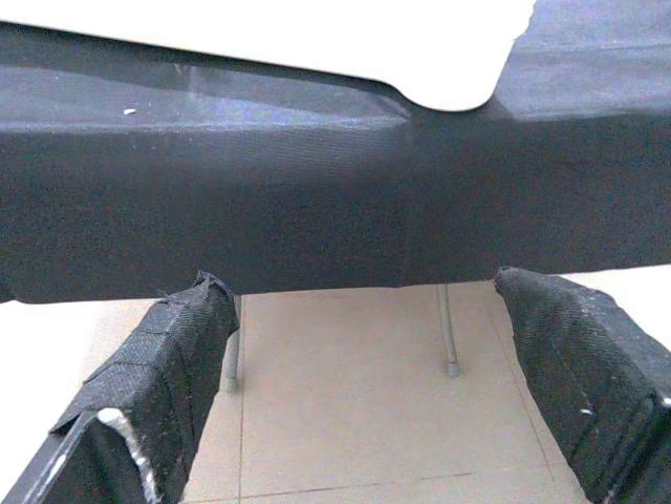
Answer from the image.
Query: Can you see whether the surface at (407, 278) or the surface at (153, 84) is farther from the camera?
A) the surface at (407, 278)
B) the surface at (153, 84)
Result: A
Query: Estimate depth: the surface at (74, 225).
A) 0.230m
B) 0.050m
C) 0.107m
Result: A
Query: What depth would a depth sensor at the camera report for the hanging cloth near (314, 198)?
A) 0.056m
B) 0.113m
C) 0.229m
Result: C
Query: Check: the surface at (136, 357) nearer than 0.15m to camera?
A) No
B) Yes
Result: B
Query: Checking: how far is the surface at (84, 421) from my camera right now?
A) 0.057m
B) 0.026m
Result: A
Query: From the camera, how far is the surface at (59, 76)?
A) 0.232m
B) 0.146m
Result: A
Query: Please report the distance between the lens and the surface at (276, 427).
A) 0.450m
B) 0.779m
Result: B
